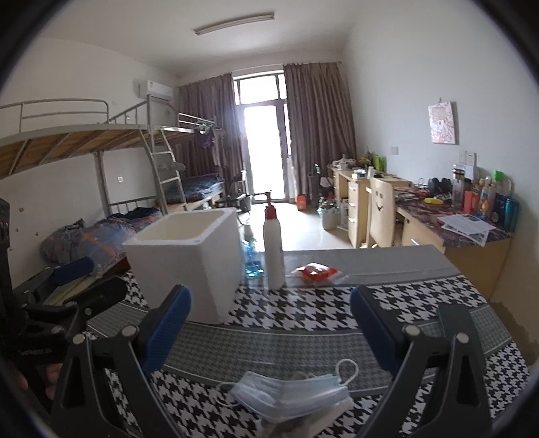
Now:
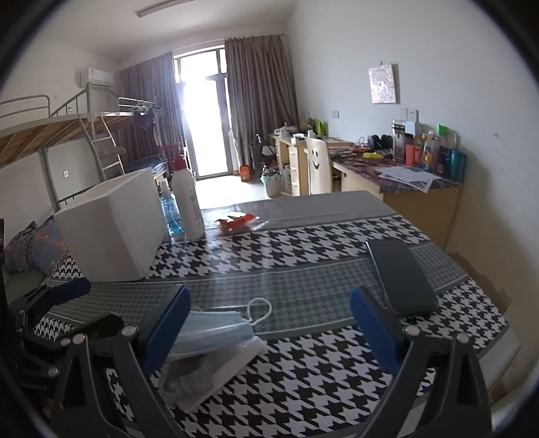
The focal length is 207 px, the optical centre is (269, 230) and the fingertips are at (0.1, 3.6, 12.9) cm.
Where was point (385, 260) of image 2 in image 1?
[451, 325]
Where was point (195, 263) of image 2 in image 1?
[279, 315]
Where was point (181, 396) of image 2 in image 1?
out of view
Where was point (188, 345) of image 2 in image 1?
[298, 409]
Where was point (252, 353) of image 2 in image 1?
[341, 410]
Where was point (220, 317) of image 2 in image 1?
[323, 382]
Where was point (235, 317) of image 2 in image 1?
[333, 381]
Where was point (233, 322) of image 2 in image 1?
[333, 387]
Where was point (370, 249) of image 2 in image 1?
[440, 314]
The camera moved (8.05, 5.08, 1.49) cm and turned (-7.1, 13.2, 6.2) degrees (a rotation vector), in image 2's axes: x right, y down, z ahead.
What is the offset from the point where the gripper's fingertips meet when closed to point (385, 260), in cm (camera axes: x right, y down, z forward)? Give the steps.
Same point in image 1: (451, 325)
Lens distortion: too large to triangulate
Depth by eye: about 28.0 cm
Right of the camera: about 17.8 cm
Down from the camera: about 4.6 cm
Offset = (right, down, depth) - fingertips = (17.8, 4.6, 28.0) - (0.1, 3.6, 12.9) = (17.7, 1.0, 15.1) cm
Between the fingers? no
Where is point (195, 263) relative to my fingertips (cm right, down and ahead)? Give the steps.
Same point in image 1: (279, 315)
Lens distortion: too large to triangulate
Depth by eye: about 34.2 cm
Right of the camera: about -13.0 cm
Down from the camera: about 5.9 cm
Offset = (right, down, depth) - fingertips = (-13.0, 5.9, 34.2) - (0.1, 3.6, 12.9) = (-13.1, 2.3, 21.3) cm
Between the fingers? no
